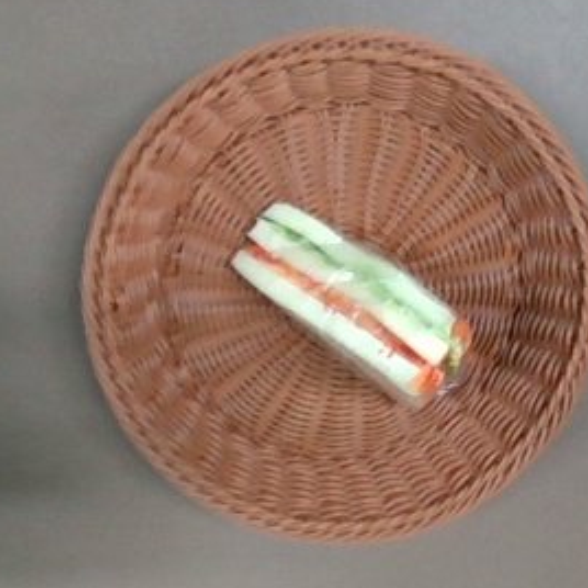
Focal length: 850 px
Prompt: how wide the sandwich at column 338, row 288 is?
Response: 0.051 m

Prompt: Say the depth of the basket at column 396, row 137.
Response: 0.496 m

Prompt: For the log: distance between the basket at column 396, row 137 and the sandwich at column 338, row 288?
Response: 0.113 m

